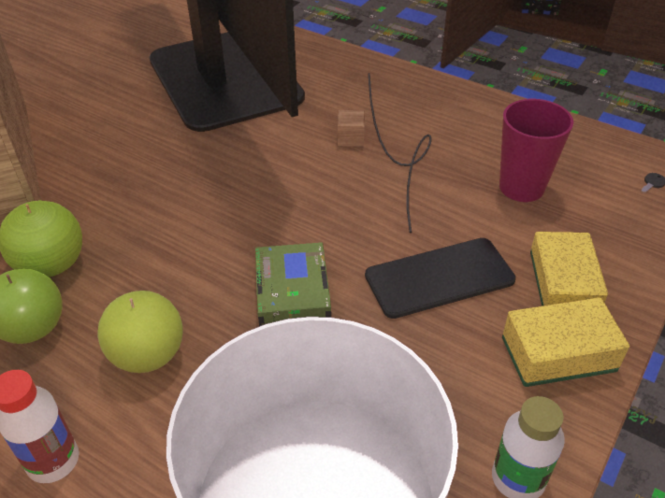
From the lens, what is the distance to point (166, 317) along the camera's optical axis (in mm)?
644

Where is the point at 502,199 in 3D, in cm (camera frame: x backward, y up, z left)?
(-84.2, 5.7, -19.7)

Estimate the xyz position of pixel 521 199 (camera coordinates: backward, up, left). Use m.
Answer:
(-0.835, 0.057, -0.217)

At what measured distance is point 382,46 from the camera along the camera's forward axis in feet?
8.079

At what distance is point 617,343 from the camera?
0.644m

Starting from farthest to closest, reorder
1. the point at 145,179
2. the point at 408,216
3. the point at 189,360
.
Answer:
the point at 145,179
the point at 408,216
the point at 189,360

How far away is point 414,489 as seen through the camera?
1.922 feet

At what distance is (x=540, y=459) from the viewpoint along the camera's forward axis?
0.535 meters

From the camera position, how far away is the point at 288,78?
2.475 feet

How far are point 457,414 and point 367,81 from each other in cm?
54.2

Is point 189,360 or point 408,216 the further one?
point 408,216

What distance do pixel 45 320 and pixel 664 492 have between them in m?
1.160

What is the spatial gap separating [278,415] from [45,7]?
2.885 feet

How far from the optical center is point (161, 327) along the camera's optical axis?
63.6 cm

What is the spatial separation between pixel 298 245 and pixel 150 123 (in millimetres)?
330

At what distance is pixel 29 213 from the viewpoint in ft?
2.356

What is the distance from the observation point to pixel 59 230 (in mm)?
719

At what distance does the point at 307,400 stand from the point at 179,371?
0.415 feet

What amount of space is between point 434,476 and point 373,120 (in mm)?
515

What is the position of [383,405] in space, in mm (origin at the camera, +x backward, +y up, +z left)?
(-615, -133, -44)

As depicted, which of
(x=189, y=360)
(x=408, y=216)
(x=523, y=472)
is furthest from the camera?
(x=408, y=216)

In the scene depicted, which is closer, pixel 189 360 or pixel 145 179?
pixel 189 360

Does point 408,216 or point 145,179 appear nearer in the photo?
point 408,216
